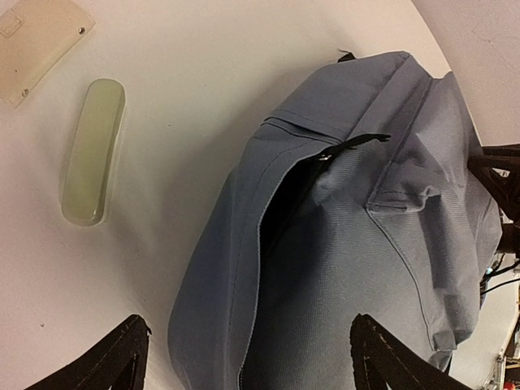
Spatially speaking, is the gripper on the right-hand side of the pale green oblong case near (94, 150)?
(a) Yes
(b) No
(a)
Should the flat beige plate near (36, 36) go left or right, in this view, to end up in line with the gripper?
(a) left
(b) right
(b)
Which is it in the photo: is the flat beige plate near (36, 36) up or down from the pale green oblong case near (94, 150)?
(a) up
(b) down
(a)
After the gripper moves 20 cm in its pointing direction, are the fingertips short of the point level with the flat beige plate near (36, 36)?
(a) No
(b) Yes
(a)
